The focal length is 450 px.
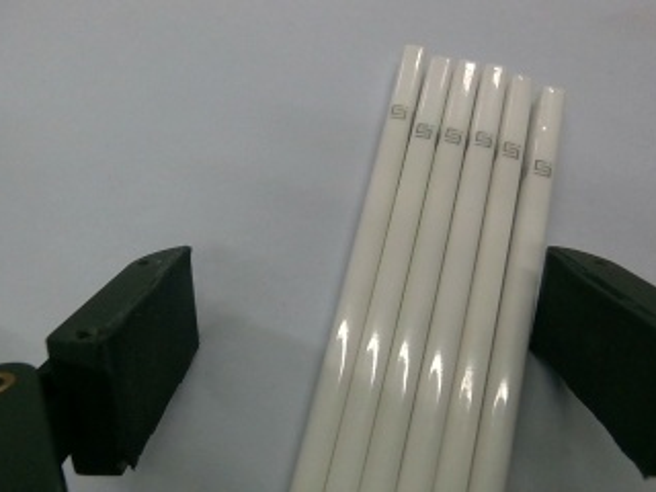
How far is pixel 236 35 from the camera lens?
0.151 meters

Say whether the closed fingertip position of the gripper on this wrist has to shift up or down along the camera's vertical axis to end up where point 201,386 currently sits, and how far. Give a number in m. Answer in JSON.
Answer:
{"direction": "down", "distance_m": 0.024}

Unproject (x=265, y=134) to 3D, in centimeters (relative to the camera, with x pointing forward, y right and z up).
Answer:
(13.1, -1.8, 3.3)

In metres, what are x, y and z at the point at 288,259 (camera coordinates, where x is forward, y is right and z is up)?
(0.112, -0.010, -0.003)

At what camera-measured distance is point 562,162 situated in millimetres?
126

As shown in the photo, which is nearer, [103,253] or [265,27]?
[103,253]

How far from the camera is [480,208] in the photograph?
111 millimetres

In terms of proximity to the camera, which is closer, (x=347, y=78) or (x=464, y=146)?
(x=464, y=146)

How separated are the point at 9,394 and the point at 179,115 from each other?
96 millimetres

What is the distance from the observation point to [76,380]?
0.061 meters

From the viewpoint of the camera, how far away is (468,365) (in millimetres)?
94

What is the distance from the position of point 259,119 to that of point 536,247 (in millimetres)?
84

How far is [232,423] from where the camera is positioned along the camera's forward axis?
94 millimetres

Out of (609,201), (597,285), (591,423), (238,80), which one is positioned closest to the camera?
(597,285)

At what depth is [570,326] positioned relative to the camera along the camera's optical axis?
77mm

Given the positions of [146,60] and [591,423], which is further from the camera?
[146,60]

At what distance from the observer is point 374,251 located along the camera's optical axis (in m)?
0.106

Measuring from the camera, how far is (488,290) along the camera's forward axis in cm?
10.1

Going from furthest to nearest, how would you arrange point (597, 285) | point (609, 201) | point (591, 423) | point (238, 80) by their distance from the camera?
point (238, 80), point (609, 201), point (591, 423), point (597, 285)

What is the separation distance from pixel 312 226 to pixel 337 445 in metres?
0.053

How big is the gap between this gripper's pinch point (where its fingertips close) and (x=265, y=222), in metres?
0.029

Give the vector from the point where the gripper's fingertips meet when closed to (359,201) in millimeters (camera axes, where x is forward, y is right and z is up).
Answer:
(8, 0, 18)

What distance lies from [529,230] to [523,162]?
0.024m

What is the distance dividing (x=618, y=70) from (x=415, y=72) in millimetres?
68

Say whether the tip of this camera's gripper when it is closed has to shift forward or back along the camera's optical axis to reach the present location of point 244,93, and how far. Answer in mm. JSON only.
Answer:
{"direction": "forward", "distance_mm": 26}

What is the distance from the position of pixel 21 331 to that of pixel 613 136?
167 millimetres

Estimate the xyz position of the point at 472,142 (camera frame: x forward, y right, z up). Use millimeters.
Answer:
(121, 39, 28)
